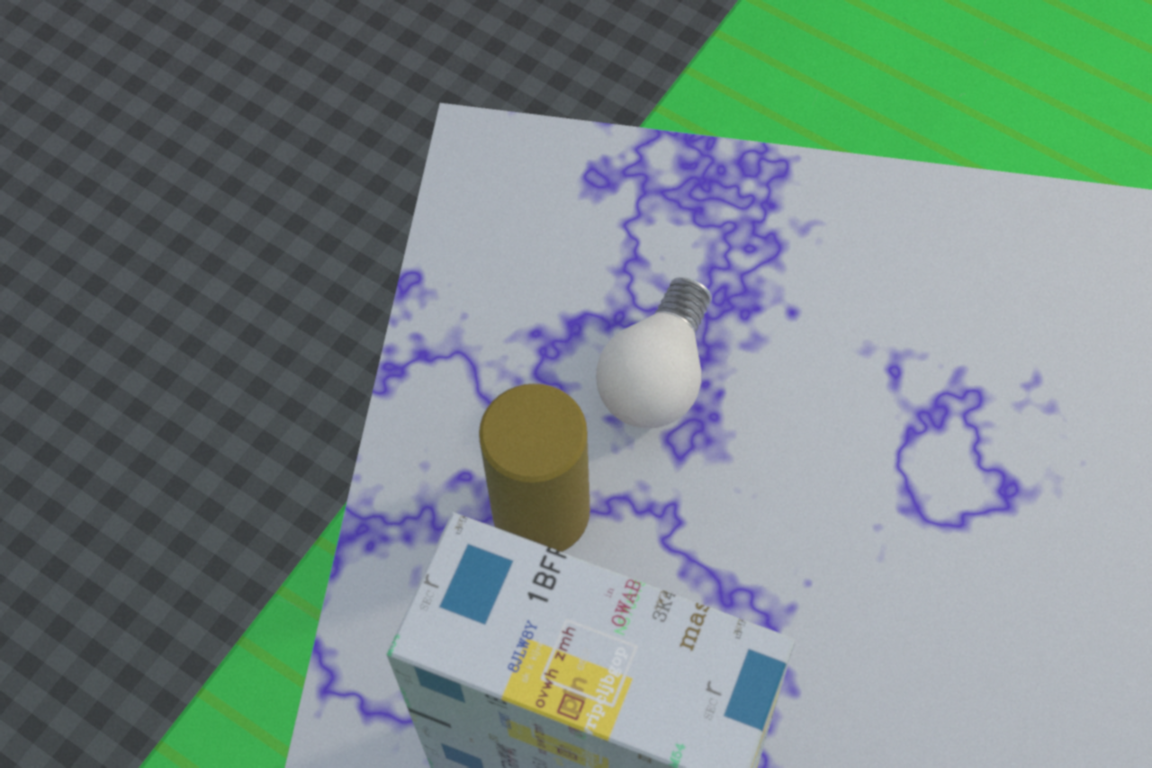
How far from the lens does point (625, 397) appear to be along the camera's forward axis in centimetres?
62.0

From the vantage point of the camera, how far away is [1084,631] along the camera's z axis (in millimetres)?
610

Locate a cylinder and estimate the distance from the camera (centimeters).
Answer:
(536, 465), 56.4 centimeters

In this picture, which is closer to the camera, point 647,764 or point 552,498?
point 647,764

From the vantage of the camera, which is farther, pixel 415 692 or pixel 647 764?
pixel 415 692

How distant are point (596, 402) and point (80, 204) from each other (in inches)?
45.98

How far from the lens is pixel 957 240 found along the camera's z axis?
2.227 feet

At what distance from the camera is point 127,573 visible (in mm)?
1533

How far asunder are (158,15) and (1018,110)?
1.274 metres

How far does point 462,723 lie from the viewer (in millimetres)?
474

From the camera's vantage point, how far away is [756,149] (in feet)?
2.292

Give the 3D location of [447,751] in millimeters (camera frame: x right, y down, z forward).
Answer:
(-37, 107, 513)

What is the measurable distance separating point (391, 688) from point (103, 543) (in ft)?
3.293

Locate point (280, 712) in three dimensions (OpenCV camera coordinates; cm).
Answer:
(-10.1, 11.2, 60.3)

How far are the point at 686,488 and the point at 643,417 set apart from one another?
0.107 feet

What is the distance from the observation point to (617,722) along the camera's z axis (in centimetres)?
43.0

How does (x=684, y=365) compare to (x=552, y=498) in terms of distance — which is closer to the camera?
(x=552, y=498)

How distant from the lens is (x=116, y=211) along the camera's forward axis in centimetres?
169.5
